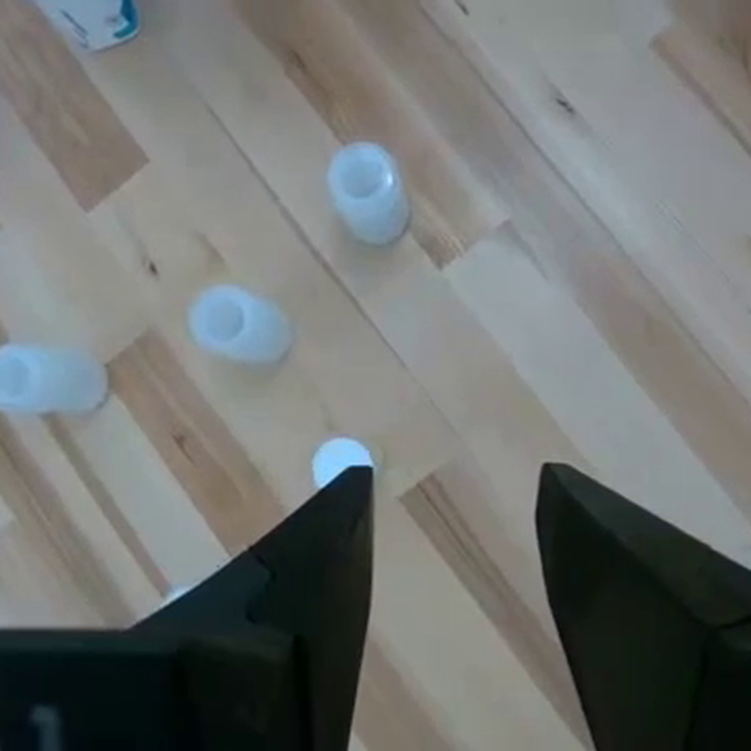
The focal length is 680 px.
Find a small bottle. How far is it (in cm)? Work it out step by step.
Location: (366, 184)
Edges: (335, 204), (401, 185)
Span in pixels = √((401 - 335)² + (204 - 185)²) = 69 px
Physical span ≈ 3.0 cm
Distance from the camera = focal length × physical span / span in pixels = 680 × 3.0 / 69 = 29.6 cm
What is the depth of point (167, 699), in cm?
3.5
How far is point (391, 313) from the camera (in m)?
0.35
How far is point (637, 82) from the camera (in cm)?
34.5
